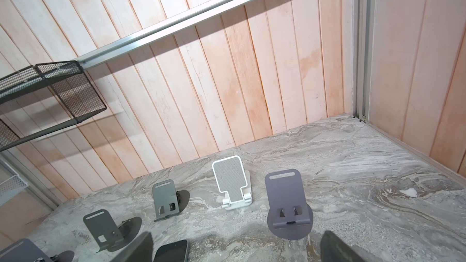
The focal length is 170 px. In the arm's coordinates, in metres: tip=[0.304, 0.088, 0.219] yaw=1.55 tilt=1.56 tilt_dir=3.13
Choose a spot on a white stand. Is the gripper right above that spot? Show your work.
White stand: pixel (230, 177)
Spot straight below the gripper: below the picture
Offset right in the picture: about -0.058 m
Offset up in the picture: about 0.241 m
Picture right, in the arm's axes = (cos(yaw), sin(yaw)) = (cos(1.55), sin(1.55)) = (0.021, 1.000)
Picture up, in the arm's axes = (-sin(yaw), cos(yaw)) = (-1.000, 0.021)
Move = offset right * picture right + offset up * picture up = -0.058 * (0.021, 1.000) + 0.241 * (-1.000, 0.021) = (-0.242, -0.053) m
Goal = tip + move = (0.304, 0.088) + (-0.242, -0.053) = (0.062, 0.035) m
Length of the move = sqrt((-0.242)^2 + (-0.053)^2) = 0.248 m
Lined up (within 0.02 m)? 0.248 >= 0.02, so no
